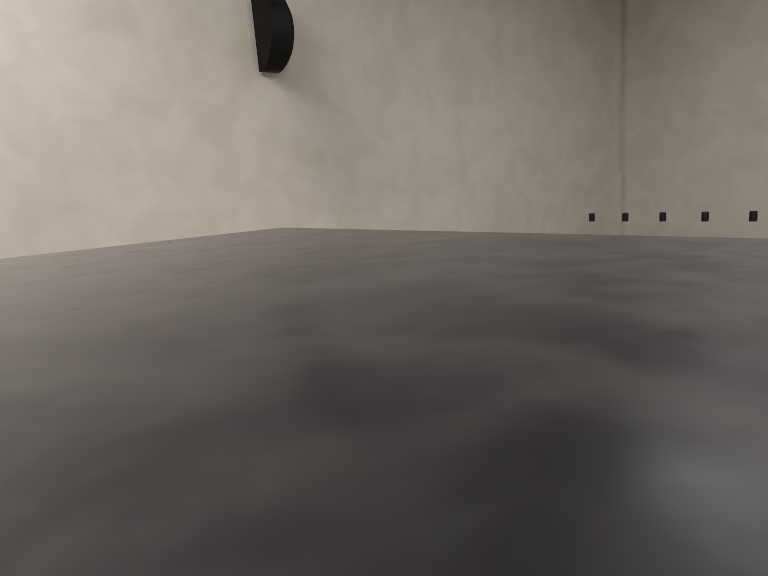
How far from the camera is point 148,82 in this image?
3820mm

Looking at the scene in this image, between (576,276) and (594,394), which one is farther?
(576,276)

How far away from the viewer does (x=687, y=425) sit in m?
0.085

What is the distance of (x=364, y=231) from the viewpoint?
22.81 inches

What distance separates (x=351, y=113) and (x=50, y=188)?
8.254ft

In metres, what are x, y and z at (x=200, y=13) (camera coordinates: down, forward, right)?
(-2.086, 3.977, -1.394)

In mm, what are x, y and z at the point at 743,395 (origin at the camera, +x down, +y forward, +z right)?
(19, 95, 65)

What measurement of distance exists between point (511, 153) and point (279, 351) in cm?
633.6

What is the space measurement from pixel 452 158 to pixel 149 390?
18.663 feet

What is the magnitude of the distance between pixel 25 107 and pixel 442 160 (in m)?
3.620

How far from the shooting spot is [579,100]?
22.023 feet

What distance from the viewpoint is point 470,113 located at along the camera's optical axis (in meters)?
5.660

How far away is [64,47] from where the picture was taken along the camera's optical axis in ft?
11.503

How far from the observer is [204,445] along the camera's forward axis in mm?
92

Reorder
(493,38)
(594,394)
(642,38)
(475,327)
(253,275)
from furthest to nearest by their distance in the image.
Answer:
(642,38), (493,38), (253,275), (475,327), (594,394)

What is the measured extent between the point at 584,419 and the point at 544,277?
141 mm

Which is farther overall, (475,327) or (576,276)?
(576,276)

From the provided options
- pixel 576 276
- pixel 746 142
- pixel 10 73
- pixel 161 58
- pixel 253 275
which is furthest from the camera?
pixel 746 142

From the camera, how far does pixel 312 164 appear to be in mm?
4644

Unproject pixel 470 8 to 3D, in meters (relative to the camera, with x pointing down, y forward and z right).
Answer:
(-2.941, 5.508, 0.910)

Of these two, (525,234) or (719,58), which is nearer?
(525,234)

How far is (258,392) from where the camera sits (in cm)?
11.5

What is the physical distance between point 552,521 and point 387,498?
0.022 m
